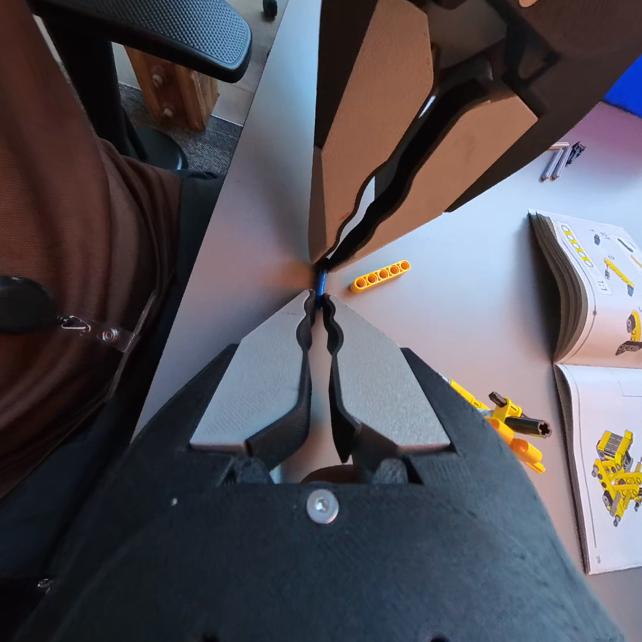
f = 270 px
Question: is the spot at (259, 331) behind the spot at (81, 148) depth-wise
True or false?
Answer: false

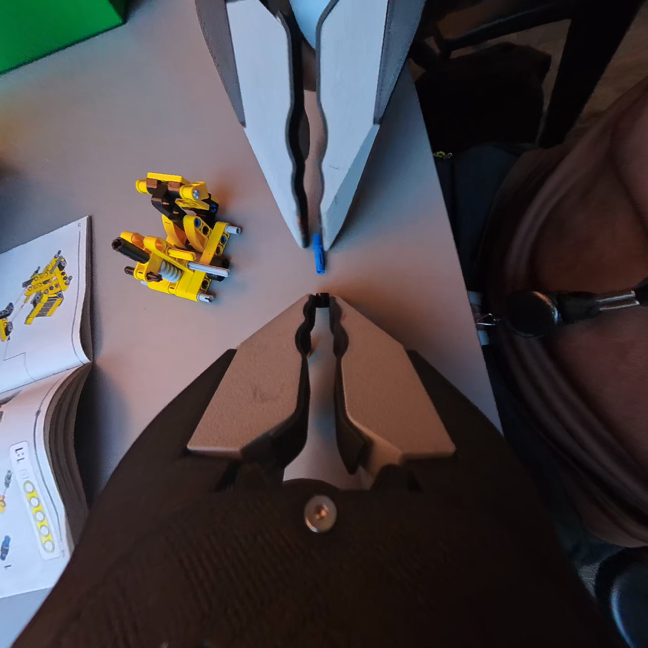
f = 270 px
Question: is the spot at (365, 16) behind the spot at (146, 218) depth-wise
True or false?
Answer: false

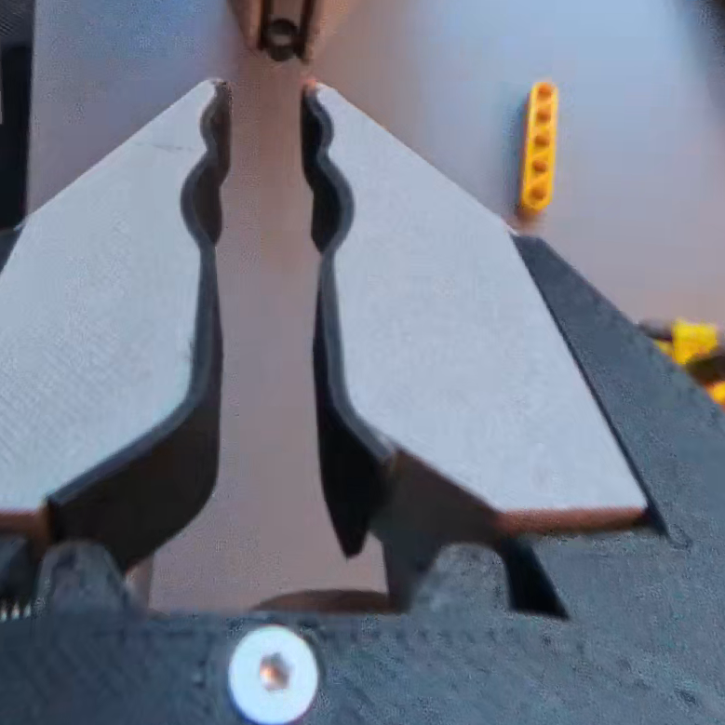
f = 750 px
Question: is the spot at (161, 237) behind the spot at (345, 46) depth-wise
True or false?
Answer: false

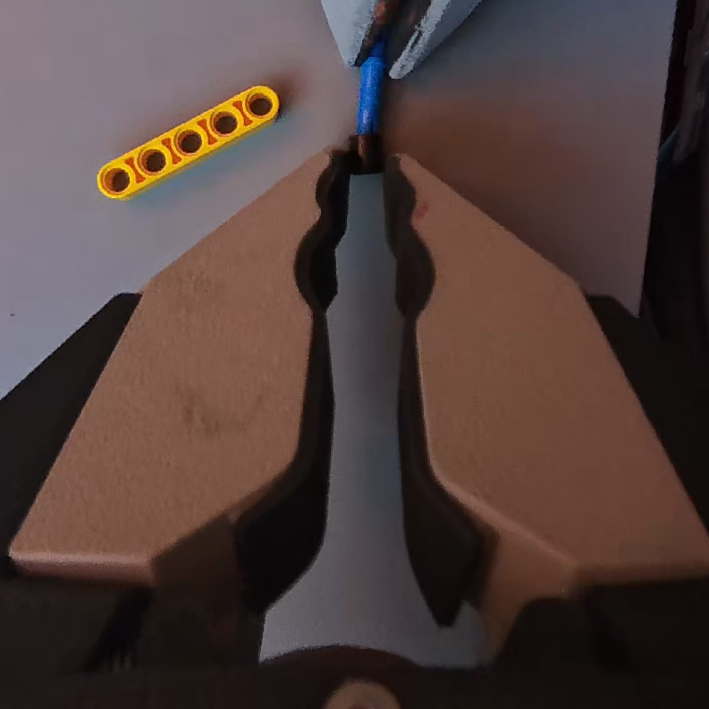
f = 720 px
Question: is the spot at (216, 554) behind the spot at (105, 151) depth-wise
True or false?
Answer: false

